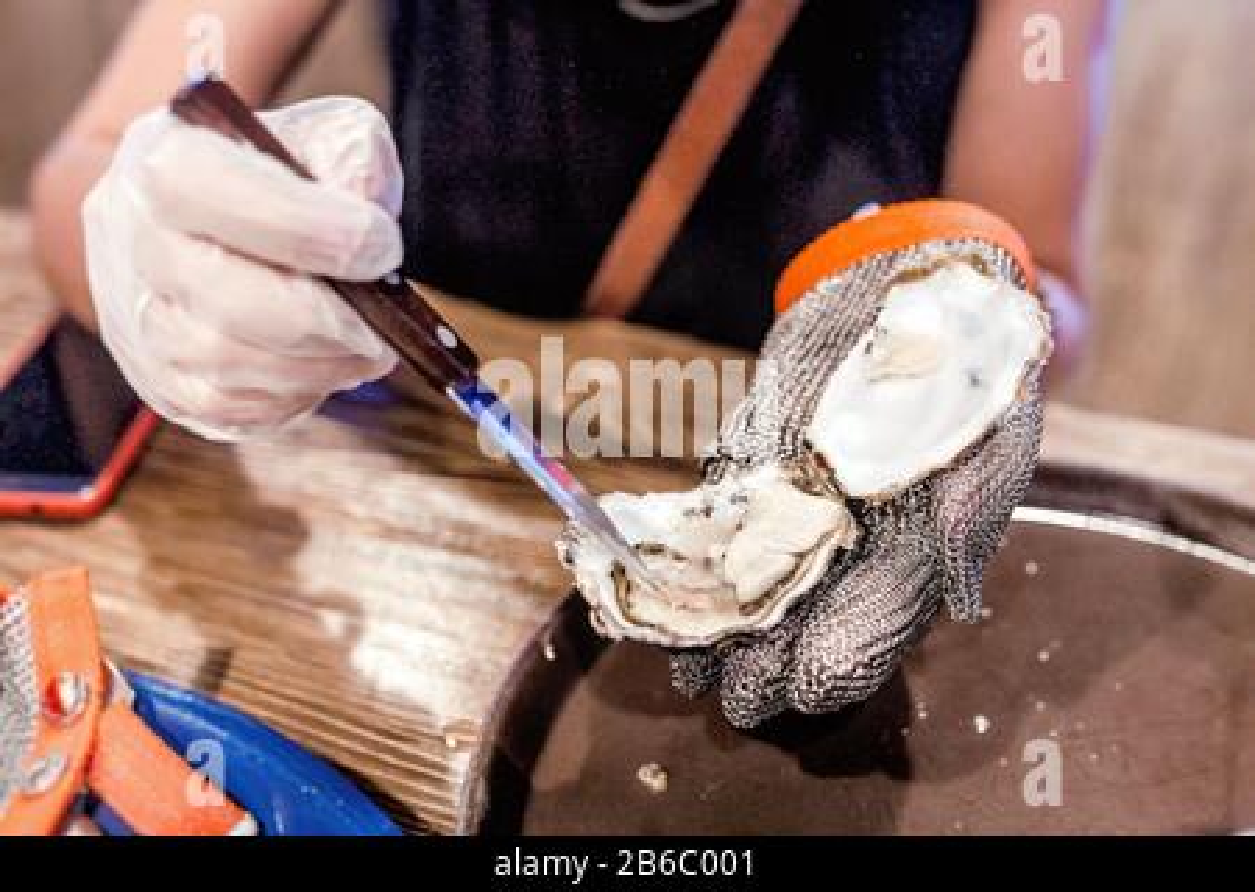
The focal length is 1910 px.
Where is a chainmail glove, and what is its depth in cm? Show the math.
Pixel: (896, 528)
Edge pixels: (807, 712), (946, 204)
Size in pixels = sqrt((946 - 807)^2 + (712 - 204)^2) = 527 px
True size ≈ 16.1 cm
Distance = focal length * true size / size in pixels = 1910 * 16.1 / 527 = 58.4 cm
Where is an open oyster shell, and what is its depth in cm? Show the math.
Pixel: (854, 452)
Edge pixels: (603, 631), (1033, 296)
Size in pixels = sqrt((1033 - 603)^2 + (631 - 296)^2) = 545 px
True size ≈ 17.0 cm
Distance = focal length * true size / size in pixels = 1910 * 17.0 / 545 = 59.6 cm
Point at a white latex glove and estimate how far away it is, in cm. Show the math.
Pixel: (244, 263)
Edge pixels: (151, 405), (352, 101)
Size in pixels = sqrt((352 - 151)^2 + (405 - 101)^2) = 364 px
True size ≈ 11.5 cm
Distance = focal length * true size / size in pixels = 1910 * 11.5 / 364 = 60.3 cm
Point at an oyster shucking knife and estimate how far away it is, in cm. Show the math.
Pixel: (422, 335)
Edge pixels: (193, 85), (645, 581)
Size in pixels = sqrt((645 - 193)^2 + (581 - 85)^2) = 671 px
True size ≈ 20.0 cm
Distance = focal length * true size / size in pixels = 1910 * 20.0 / 671 = 56.9 cm
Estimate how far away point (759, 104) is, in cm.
83.5
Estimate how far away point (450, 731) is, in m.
0.66
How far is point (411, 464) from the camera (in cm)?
74.1
